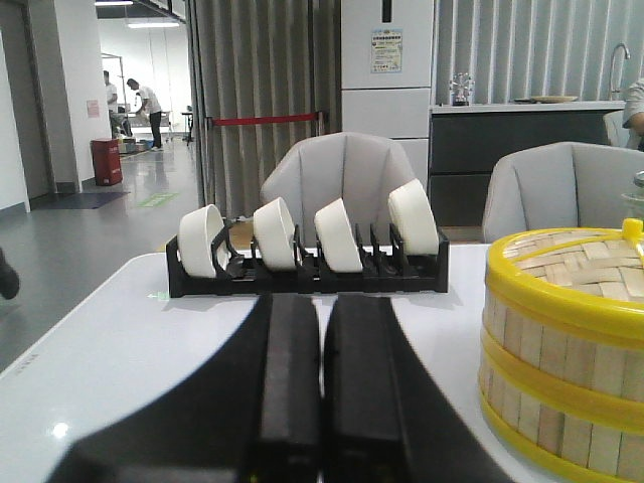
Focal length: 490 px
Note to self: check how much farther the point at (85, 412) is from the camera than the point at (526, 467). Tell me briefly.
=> The point at (85, 412) is 79 millimeters farther back.
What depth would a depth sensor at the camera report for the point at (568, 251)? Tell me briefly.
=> The camera is 395 millimeters from the point at (568, 251).
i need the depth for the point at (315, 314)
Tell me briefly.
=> Estimated at 111 millimeters.
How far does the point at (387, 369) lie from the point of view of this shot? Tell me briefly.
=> It's roughly 91 millimeters from the lens.
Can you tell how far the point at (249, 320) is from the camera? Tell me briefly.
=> 105 millimeters from the camera.
